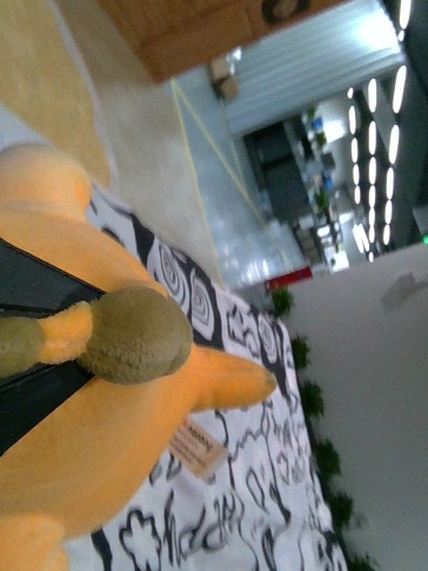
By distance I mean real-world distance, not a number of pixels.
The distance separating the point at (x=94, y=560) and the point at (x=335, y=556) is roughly 124 centimeters.
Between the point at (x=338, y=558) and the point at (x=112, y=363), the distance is 158 centimeters.
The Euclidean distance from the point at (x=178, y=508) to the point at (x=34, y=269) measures 53 centimeters.
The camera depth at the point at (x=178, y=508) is 54 centimeters.
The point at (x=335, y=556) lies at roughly 136 centimeters from the camera.
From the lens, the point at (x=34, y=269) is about 7 centimeters away.
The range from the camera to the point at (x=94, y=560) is 36 centimeters.
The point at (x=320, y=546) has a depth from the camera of 119 centimeters.
